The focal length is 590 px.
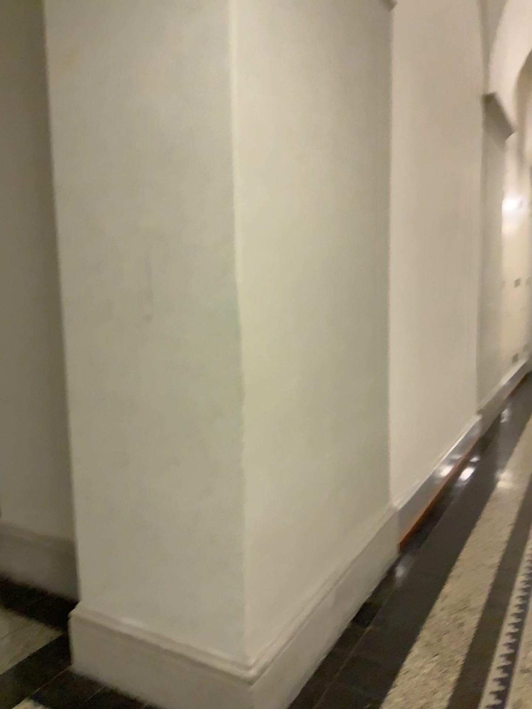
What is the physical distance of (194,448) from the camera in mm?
1916

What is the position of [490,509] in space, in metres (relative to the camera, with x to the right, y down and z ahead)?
(1.46, 1.06, 3.83)

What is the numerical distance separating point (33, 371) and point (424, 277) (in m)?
2.18

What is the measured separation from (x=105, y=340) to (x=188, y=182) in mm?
628

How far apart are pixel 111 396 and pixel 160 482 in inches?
13.6

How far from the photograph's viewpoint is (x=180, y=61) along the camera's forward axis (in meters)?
1.77

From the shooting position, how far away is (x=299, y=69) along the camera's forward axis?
77.4 inches

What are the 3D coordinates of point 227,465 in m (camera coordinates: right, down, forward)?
(-0.12, 0.37, 1.86)

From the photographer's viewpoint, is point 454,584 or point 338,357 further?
point 454,584

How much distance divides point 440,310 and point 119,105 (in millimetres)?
3137

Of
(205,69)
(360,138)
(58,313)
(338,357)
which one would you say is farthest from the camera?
(58,313)

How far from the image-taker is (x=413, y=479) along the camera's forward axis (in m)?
3.65

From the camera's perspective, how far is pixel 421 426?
11.8 ft

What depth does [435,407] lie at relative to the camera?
165 inches

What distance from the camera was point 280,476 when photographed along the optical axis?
2.04m

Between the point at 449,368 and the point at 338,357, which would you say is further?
the point at 449,368

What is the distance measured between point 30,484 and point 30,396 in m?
0.46

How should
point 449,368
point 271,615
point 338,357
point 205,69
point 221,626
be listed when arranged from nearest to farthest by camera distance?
point 205,69
point 221,626
point 271,615
point 338,357
point 449,368

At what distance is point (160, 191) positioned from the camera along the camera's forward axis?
1.86 m

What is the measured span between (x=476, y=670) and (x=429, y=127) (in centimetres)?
271

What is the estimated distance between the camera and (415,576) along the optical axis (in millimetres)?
3000

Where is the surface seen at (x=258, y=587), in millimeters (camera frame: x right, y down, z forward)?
(-23, 788, 1932)

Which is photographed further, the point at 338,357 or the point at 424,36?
the point at 424,36
